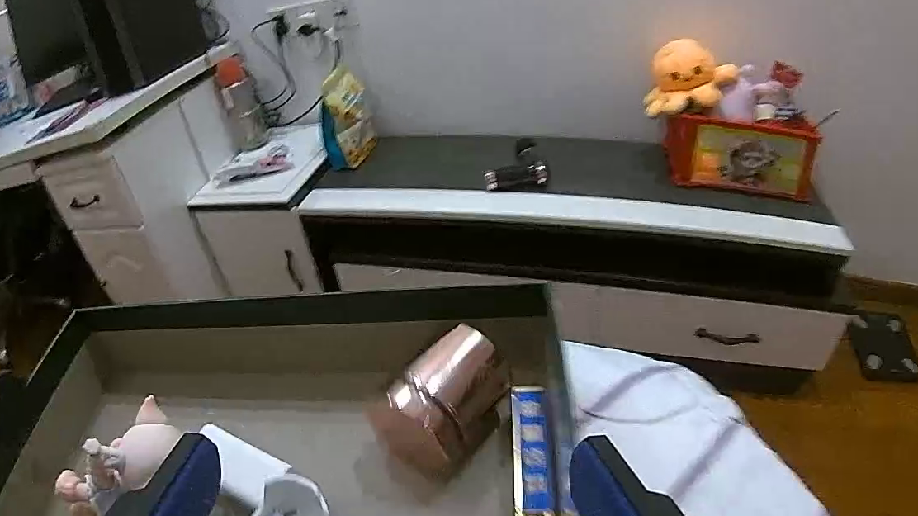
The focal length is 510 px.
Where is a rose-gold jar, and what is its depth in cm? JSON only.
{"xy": [441, 410], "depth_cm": 20.1}
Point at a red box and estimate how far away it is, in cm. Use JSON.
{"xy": [748, 157], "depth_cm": 80.3}
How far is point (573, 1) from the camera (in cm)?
91.1
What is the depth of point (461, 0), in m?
0.993
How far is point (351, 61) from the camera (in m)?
1.178
